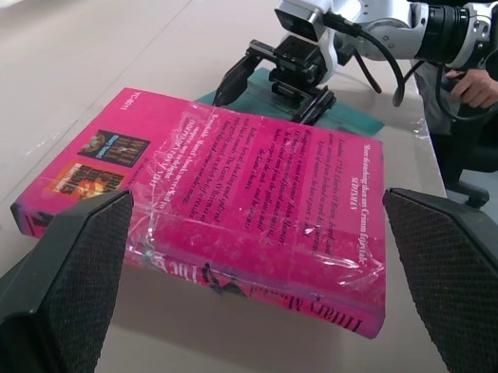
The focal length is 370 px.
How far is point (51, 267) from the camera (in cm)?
6.3
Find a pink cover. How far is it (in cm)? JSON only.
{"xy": [259, 208], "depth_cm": 22.5}
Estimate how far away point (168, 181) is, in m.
0.238
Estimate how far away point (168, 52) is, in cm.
48.6
